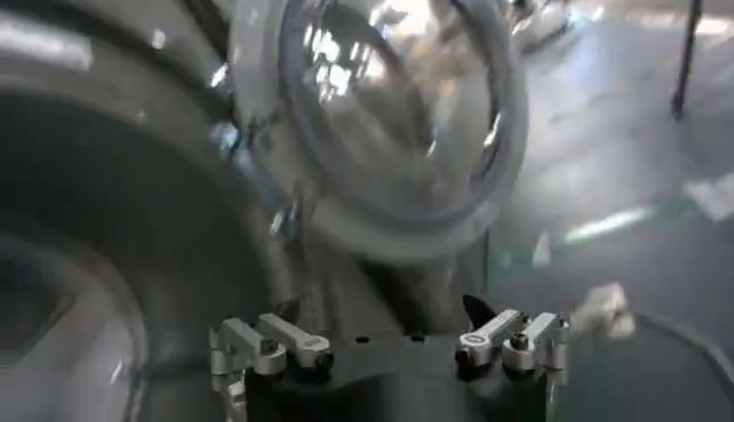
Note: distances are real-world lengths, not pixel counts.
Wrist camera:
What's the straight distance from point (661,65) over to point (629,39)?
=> 805 mm.
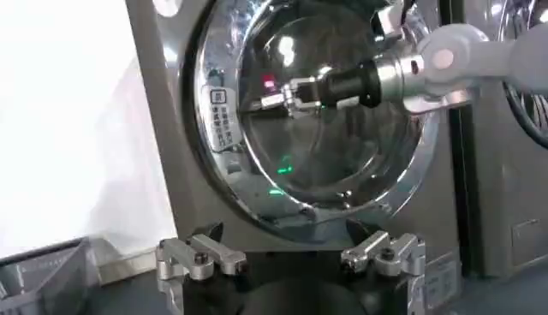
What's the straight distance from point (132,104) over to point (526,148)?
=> 1347 mm.
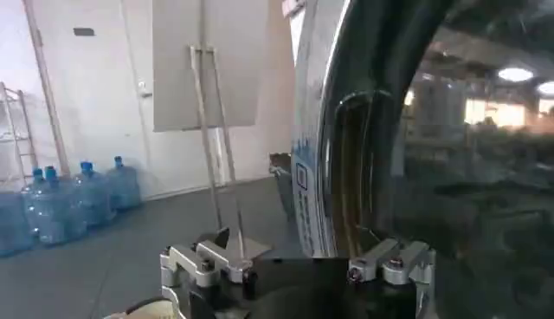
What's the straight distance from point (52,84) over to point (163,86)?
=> 1692 mm.
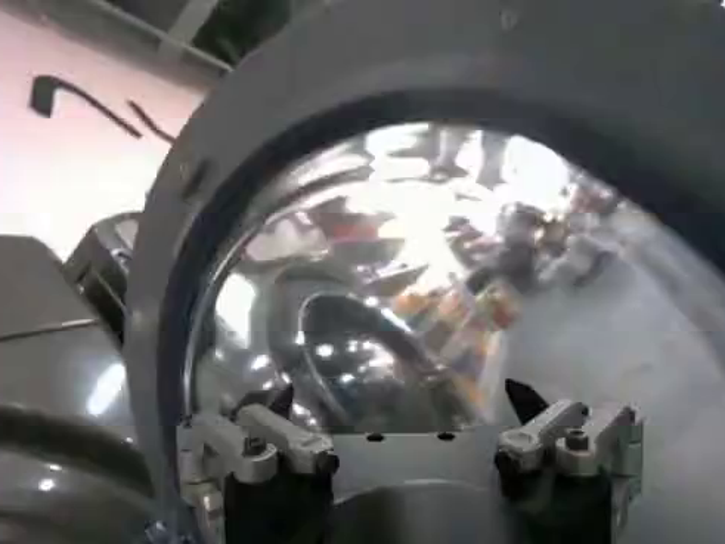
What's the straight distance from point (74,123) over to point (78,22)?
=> 1381 mm.
